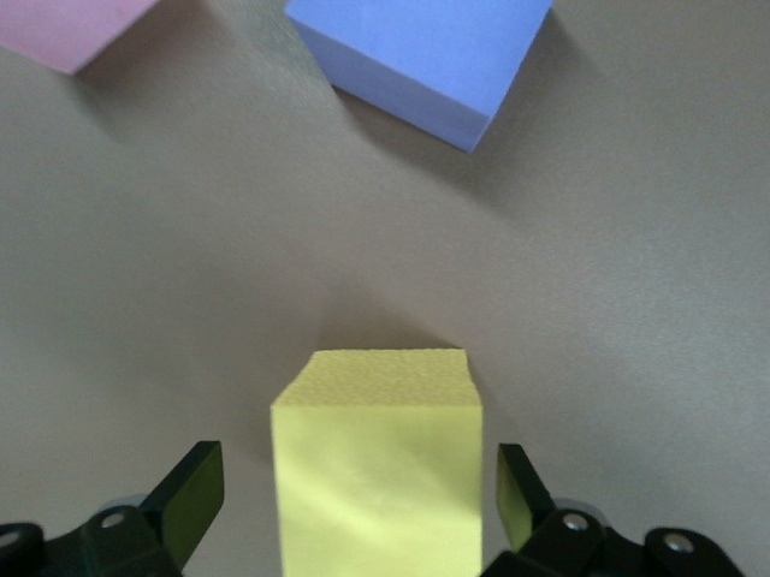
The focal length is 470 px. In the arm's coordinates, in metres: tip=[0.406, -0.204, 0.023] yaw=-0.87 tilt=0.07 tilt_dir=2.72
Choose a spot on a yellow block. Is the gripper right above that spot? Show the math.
Yellow block: at (378, 427)
Where the gripper would land: (359, 469)
Offset right in the image ≈ 0.010 m
Offset up in the image ≈ 0.029 m
Image right, in the arm's axes = (cos(yaw), sin(yaw)) = (cos(-0.87), sin(-0.87)) = (0.645, -0.764)
Image up, in the arm's axes = (-sin(yaw), cos(yaw)) = (0.764, 0.645)
Move = offset right × image right + offset up × image up = 0.010 × (0.645, -0.764) + 0.029 × (0.764, 0.645) = (0.029, 0.011) m
New position = tip + move = (0.406, -0.204) + (0.029, 0.011) = (0.435, -0.193) m
Length of the move = √(0.029² + 0.011²) = 0.031 m
Lined up (within 0.02 m)? 0.031 ≥ 0.02, so no
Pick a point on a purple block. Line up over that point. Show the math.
Purple block: at (60, 33)
Where the gripper would land: (359, 469)
Offset right in the image ≈ -0.101 m
Offset up in the image ≈ 0.155 m
Image right, in the arm's axes = (cos(yaw), sin(yaw)) = (cos(-0.87), sin(-0.87)) = (0.645, -0.764)
Image up, in the arm's axes = (-sin(yaw), cos(yaw)) = (0.764, 0.645)
Move = offset right × image right + offset up × image up = -0.101 × (0.645, -0.764) + 0.155 × (0.764, 0.645) = (0.053, 0.177) m
New position = tip + move = (0.406, -0.204) + (0.053, 0.177) = (0.459, -0.027) m
Length of the move = √(0.053² + 0.177²) = 0.185 m
Already lined up (within 0.02 m)? 0.185 ≥ 0.02, so no
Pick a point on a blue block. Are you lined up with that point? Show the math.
Blue block: at (437, 63)
Where the gripper would land: (359, 469)
Offset right in the image ≈ 0.027 m
Offset up in the image ≈ 0.125 m
Image right, in the arm's axes = (cos(yaw), sin(yaw)) = (cos(-0.87), sin(-0.87)) = (0.645, -0.764)
Image up, in the arm's axes = (-sin(yaw), cos(yaw)) = (0.764, 0.645)
Move = offset right × image right + offset up × image up = 0.027 × (0.645, -0.764) + 0.125 × (0.764, 0.645) = (0.113, 0.060) m
New position = tip + move = (0.406, -0.204) + (0.113, 0.060) = (0.519, -0.144) m
Length of the move = √(0.113² + 0.060²) = 0.128 m
Lined up (within 0.02 m)? 0.128 ≥ 0.02, so no
